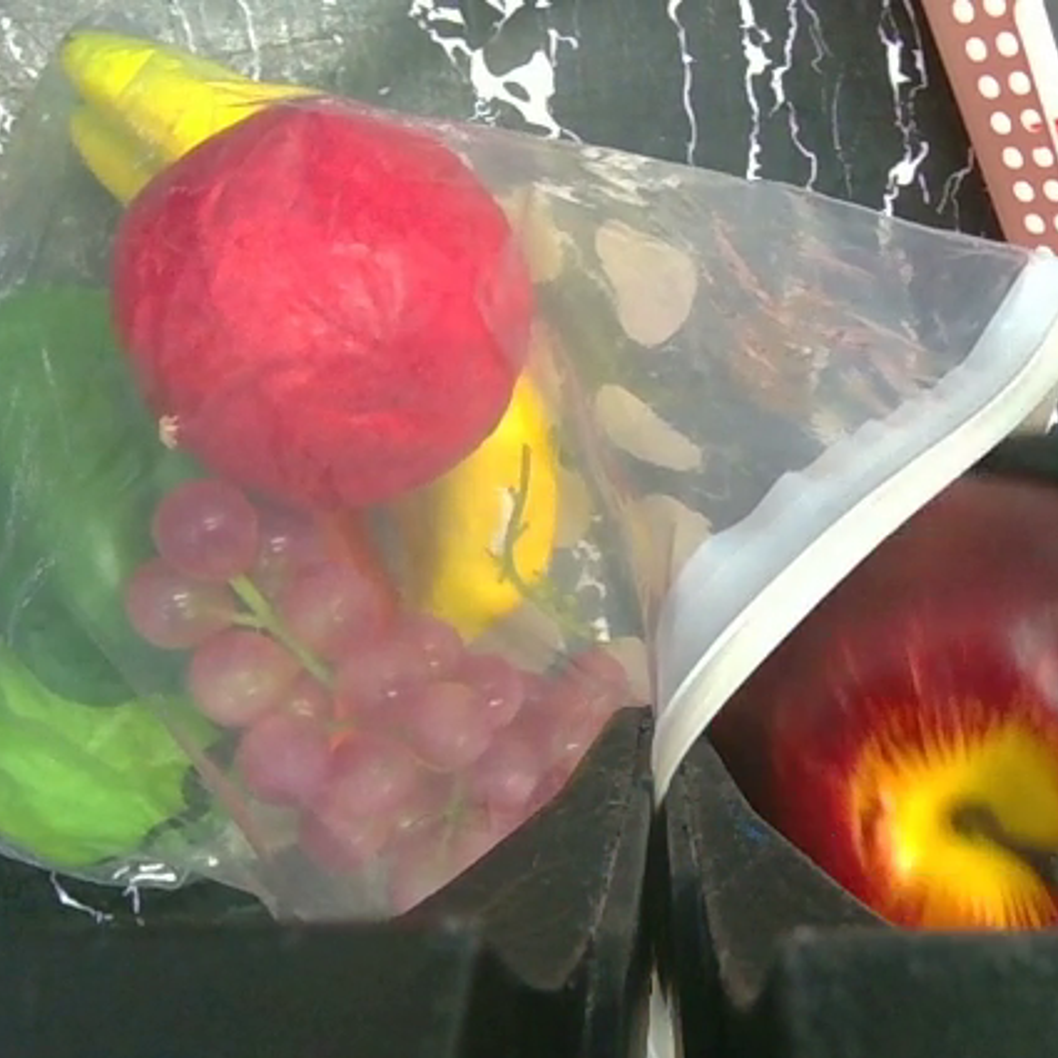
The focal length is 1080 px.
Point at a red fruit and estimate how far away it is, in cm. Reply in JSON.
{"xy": [322, 280], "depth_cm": 18.6}
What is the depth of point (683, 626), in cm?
11.8
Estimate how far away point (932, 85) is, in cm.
42.2
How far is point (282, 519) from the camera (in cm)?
20.6
